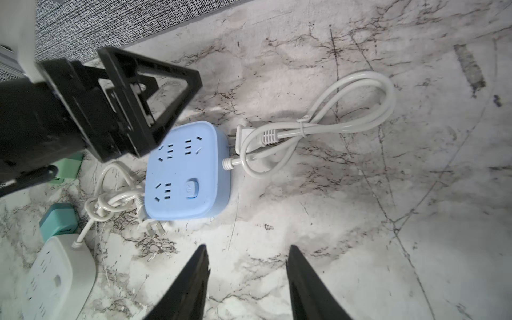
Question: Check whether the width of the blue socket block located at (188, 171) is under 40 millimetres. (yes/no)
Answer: no

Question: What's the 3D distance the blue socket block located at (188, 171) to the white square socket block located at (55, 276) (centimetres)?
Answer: approx. 22.9 centimetres

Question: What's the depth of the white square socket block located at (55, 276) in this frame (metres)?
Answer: approx. 0.228 metres

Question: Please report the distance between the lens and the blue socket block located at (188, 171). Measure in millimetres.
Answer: approx. 185 millimetres

